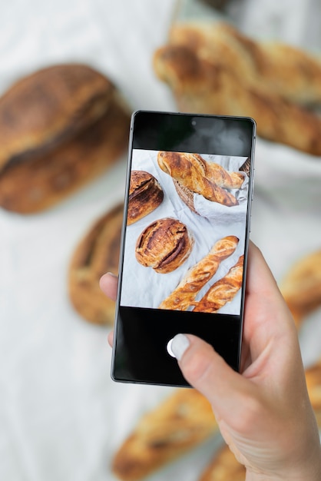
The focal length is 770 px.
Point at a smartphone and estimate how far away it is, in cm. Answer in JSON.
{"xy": [183, 242], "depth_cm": 46.0}
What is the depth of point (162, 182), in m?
0.47
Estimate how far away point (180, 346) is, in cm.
42.6
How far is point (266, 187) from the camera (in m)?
0.66
